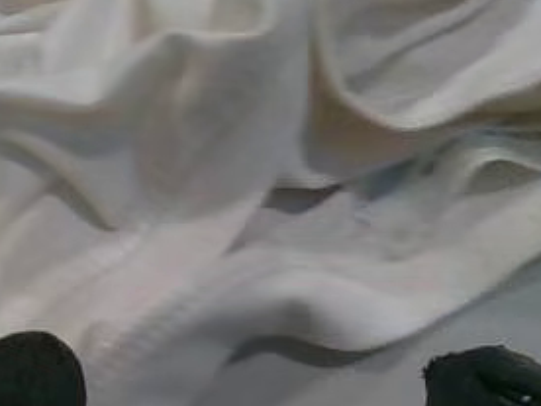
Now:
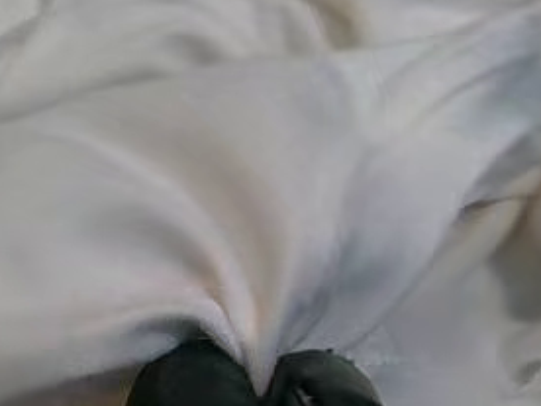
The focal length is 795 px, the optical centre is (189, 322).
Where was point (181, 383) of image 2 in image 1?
on the gripper
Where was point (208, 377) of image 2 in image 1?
on the gripper
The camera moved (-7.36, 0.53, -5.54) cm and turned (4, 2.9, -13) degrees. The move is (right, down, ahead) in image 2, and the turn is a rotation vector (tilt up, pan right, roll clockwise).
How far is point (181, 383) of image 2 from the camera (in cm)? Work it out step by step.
In image 1: it moves with the camera, so can't triangulate
Depth by eye ~ 8.2 cm
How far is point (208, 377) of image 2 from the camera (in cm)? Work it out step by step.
In image 1: it moves with the camera, so can't triangulate
Depth by eye ~ 8.2 cm
